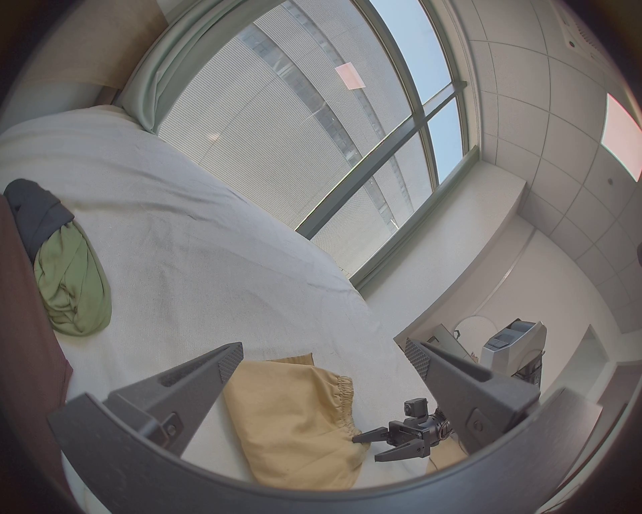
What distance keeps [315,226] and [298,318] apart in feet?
3.626

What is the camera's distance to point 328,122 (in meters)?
1.071

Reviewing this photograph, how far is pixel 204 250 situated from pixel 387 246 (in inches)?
77.12

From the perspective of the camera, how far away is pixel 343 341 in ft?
1.785

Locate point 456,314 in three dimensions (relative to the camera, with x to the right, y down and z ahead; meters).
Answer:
(1.865, 0.776, 1.942)

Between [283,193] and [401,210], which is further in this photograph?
[401,210]

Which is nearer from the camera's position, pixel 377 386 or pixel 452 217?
pixel 377 386

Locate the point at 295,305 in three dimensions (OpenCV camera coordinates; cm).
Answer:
(-7.6, 14.2, 50.7)

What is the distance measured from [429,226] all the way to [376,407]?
2124mm

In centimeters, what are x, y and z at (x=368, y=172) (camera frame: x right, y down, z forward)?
(40.4, -71.2, 134.3)

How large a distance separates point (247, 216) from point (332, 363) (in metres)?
0.709

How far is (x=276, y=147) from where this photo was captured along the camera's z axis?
1046 millimetres

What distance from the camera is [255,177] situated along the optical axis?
111.1cm

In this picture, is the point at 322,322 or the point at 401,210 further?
the point at 401,210

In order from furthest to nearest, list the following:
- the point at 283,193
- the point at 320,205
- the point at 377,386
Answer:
the point at 320,205 > the point at 283,193 > the point at 377,386

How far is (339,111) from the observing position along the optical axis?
104.2 cm

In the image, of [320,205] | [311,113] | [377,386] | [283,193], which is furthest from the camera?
[320,205]

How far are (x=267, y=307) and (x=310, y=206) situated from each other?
122.7 centimetres

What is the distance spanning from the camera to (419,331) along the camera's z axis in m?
2.115

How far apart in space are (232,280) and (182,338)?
19.4 centimetres

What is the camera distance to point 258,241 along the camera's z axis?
0.660m

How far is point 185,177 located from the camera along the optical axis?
0.535m

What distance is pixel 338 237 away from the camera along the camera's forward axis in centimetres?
175.0
